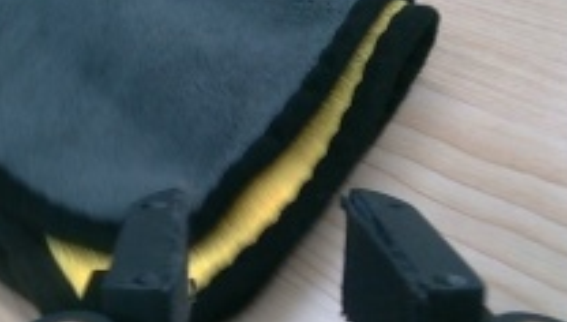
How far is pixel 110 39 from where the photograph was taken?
0.655ft

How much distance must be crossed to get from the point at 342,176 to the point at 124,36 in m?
0.087

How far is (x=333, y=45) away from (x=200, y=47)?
4.2cm

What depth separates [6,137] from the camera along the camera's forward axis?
0.182 m

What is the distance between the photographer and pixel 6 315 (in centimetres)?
16.0

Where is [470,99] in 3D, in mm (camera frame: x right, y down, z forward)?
(60, -20, 204)

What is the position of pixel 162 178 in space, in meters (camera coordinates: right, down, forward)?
(-0.035, 0.005, 0.169)

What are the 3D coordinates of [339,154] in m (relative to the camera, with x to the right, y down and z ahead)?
(0.016, -0.002, 0.177)

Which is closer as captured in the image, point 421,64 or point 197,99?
point 197,99

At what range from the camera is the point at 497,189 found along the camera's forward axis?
0.180 metres

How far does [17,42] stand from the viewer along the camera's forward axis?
8.20 inches

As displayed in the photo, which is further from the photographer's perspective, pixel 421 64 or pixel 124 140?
pixel 421 64

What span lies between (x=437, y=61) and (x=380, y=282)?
147 millimetres

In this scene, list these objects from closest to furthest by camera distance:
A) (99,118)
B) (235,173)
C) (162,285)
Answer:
(162,285), (235,173), (99,118)

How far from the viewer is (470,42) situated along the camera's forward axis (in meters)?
0.221

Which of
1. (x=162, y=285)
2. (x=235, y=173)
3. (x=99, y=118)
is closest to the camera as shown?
(x=162, y=285)

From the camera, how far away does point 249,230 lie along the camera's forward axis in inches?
6.28

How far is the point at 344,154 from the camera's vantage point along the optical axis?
178 millimetres

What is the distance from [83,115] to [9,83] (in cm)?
3.4

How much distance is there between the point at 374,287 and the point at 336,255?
0.272 feet

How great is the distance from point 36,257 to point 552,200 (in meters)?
0.147

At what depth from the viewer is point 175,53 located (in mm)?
191
